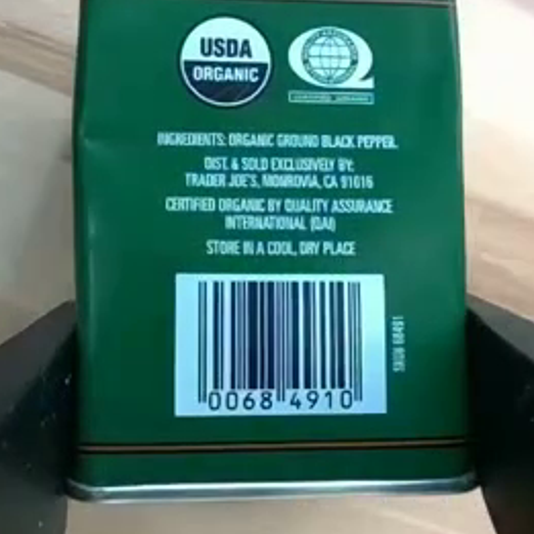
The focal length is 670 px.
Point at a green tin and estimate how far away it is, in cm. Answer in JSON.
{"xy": [271, 187], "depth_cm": 9.4}
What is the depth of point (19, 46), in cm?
13.9
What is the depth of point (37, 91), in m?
0.14
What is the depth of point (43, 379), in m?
0.08
